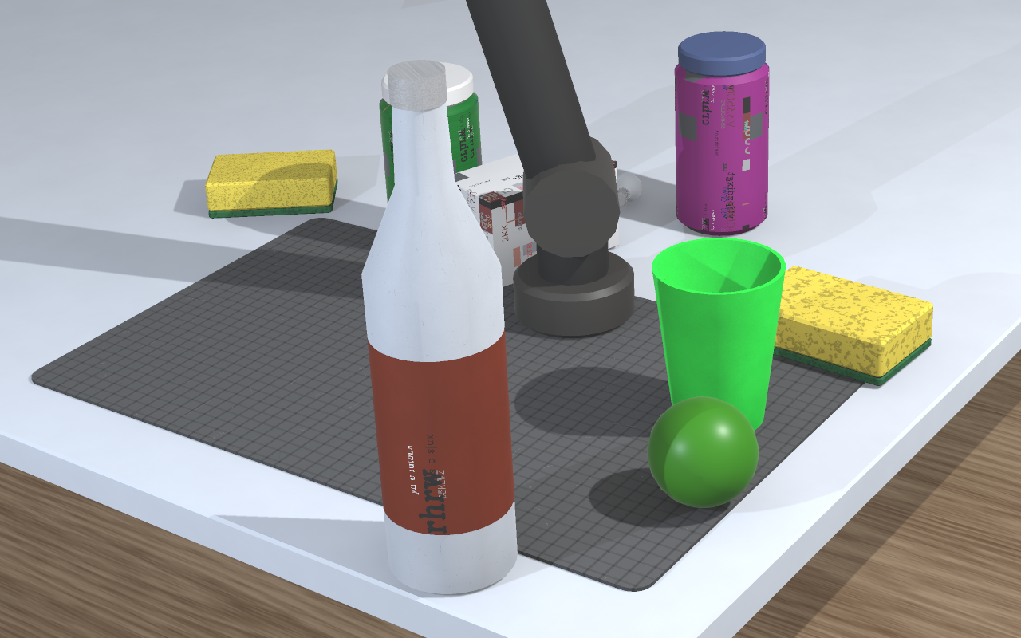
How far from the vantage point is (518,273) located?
137.9 cm

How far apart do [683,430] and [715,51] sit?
0.433 meters

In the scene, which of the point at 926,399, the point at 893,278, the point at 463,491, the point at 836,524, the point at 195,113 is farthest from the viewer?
the point at 195,113

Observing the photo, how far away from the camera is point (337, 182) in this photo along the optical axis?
163.8 centimetres

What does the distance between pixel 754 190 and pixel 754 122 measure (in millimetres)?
57

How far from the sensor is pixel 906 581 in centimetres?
214.3

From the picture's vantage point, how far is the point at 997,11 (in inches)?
77.57

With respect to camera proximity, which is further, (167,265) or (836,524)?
(167,265)

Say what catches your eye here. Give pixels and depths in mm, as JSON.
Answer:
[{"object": "ball", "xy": [703, 452], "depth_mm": 1114}, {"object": "bottle", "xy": [438, 360], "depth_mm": 1019}]

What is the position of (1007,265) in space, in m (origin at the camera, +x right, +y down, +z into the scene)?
(0.374, -0.041, 1.437)

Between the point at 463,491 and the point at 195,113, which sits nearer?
the point at 463,491

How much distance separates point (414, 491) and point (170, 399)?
1.018 ft

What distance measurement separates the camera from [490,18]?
50.05 inches

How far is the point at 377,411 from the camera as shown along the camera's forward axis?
3.472 feet

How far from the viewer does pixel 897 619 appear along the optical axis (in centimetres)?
208.2

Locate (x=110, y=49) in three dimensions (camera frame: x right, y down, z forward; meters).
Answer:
(-0.420, -0.284, 2.005)

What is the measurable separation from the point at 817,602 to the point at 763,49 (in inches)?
33.52

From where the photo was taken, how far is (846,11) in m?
1.995
